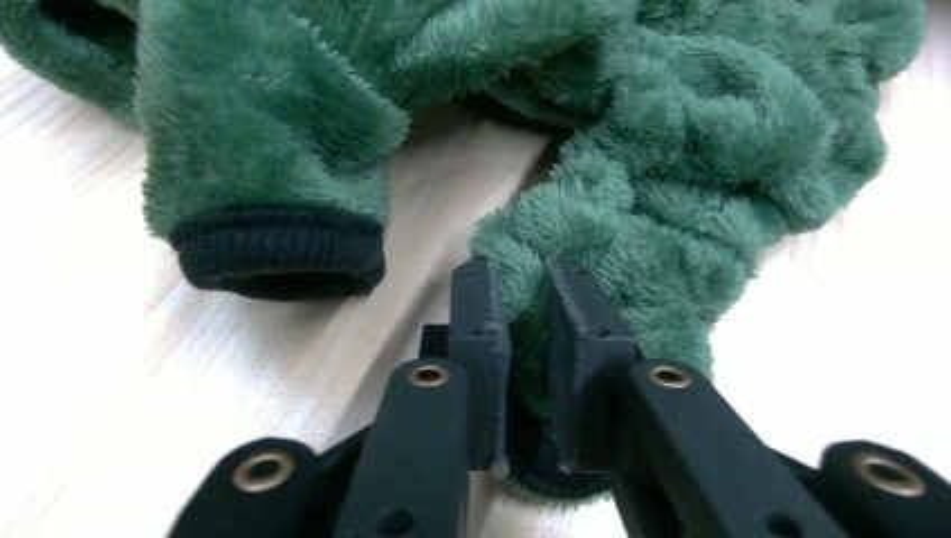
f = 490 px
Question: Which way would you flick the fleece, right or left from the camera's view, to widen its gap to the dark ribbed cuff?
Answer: right

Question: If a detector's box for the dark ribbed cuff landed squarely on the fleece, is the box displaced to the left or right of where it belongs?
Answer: right

